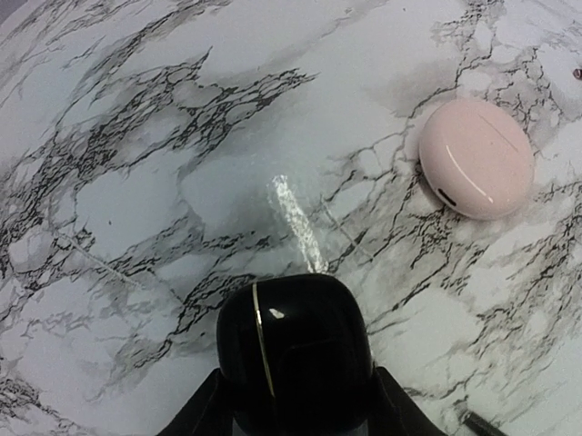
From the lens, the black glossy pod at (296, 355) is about 3.1 inches away.
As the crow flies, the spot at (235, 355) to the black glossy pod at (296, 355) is 0.7 inches.
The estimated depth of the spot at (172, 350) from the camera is 4.0 inches.
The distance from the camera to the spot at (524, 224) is 4.2 inches.
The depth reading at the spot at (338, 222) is 4.4 inches.
